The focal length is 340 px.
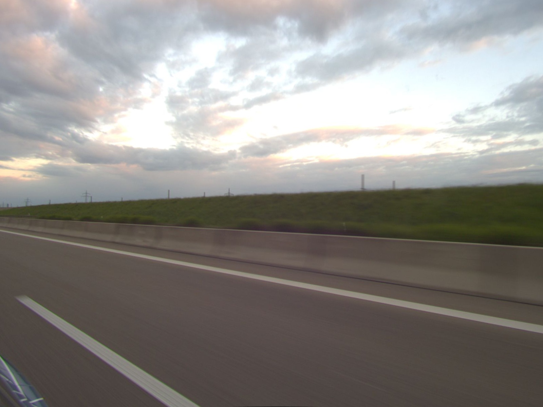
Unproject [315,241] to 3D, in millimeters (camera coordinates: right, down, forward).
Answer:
(1008, 853, 7748)

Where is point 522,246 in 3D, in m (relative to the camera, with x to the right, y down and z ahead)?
(3.84, 0.64, 5.13)

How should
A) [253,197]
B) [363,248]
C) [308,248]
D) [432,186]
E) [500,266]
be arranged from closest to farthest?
[500,266] < [363,248] < [308,248] < [432,186] < [253,197]

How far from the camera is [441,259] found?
5.89m

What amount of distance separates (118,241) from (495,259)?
13452 mm

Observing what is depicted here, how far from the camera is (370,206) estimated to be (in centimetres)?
3279

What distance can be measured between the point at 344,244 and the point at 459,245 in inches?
88.2

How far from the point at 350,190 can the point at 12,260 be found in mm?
31930

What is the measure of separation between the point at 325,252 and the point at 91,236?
13.4 metres

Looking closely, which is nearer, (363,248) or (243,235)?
(363,248)

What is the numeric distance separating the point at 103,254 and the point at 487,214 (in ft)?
85.4

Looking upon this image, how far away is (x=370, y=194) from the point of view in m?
35.2

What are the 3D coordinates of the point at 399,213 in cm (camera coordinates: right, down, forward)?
(1140, 86, 2989)

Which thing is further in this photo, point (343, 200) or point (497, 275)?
point (343, 200)

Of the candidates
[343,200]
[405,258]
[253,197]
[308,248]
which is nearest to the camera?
[405,258]

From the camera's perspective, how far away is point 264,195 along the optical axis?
4708 cm

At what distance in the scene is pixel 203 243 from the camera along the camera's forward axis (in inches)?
412

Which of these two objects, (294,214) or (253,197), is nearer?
(294,214)

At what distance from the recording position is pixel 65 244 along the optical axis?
1543cm

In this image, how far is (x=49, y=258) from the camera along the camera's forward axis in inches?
431

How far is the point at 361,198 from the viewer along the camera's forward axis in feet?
115

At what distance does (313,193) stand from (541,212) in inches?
876

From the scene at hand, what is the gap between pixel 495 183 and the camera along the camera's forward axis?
27.9 metres
